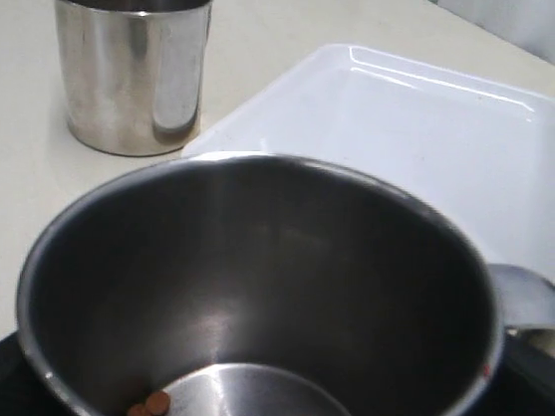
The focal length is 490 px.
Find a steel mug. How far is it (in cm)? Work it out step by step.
Position in the image: (131, 54)
Edges: (63, 78), (201, 78)
Apparent size = 201 - 63 = 138 px
Actual size: about 7.4 cm
Distance from the camera = focal length * actual size / apparent size = 490 * 7.4 / 138 = 26.3 cm
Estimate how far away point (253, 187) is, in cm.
12.1
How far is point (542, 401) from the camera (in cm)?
7.2
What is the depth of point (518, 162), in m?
0.321
